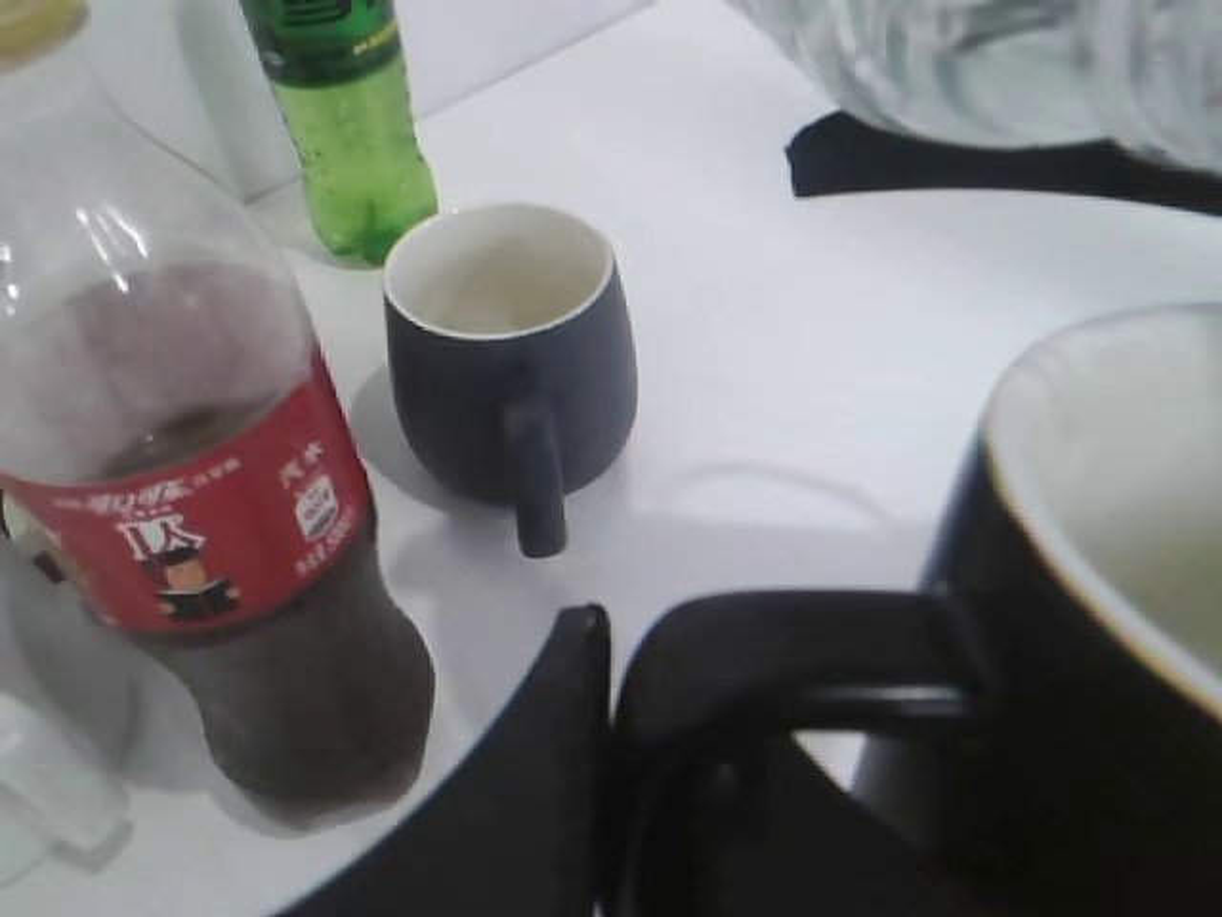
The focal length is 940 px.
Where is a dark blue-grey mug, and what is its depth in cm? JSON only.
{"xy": [508, 365], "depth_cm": 29.0}
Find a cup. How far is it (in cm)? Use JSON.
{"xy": [1089, 648], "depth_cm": 6.6}
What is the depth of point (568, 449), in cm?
31.3
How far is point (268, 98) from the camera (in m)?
0.493
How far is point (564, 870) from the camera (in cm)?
6.6
